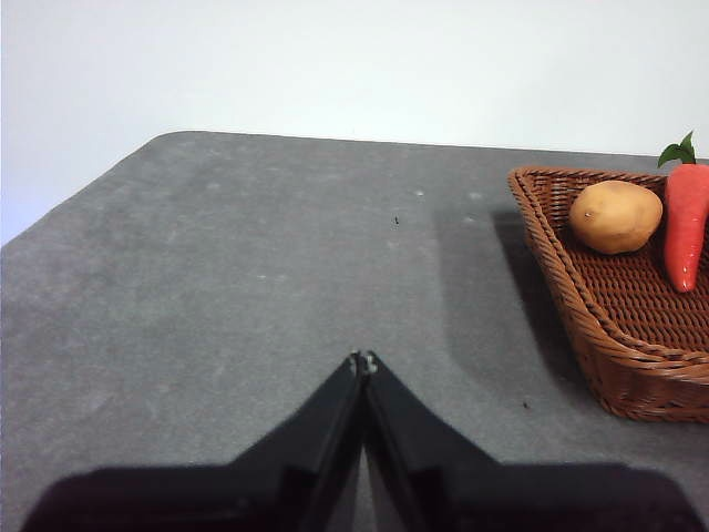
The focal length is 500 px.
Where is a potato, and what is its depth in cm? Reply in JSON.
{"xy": [614, 216], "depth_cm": 40.8}
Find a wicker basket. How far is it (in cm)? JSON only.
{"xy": [663, 360], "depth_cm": 24.6}
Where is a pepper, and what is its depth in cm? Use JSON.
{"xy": [688, 182], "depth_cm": 43.7}
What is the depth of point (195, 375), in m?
0.31
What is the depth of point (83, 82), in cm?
71.0
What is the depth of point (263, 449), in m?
0.08
